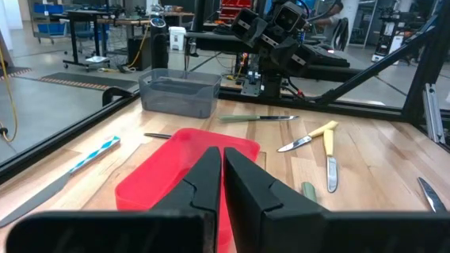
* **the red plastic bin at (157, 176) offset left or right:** left 6.8 centimeters
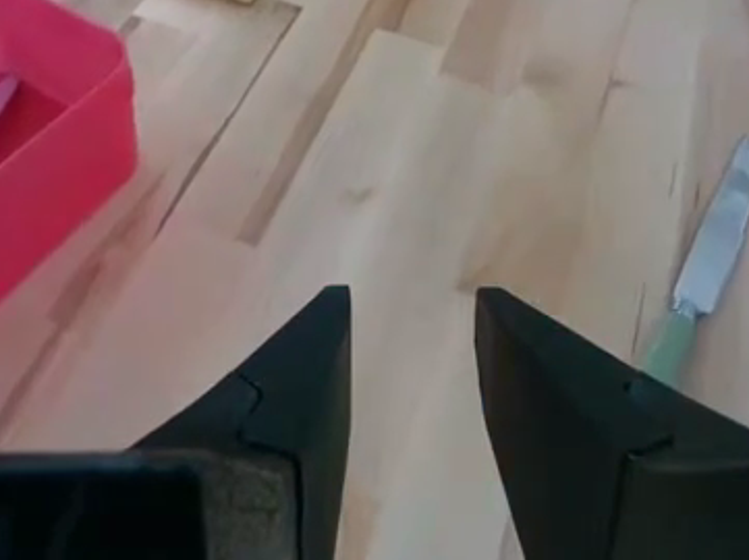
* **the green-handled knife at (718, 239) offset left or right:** right 15.7 centimeters
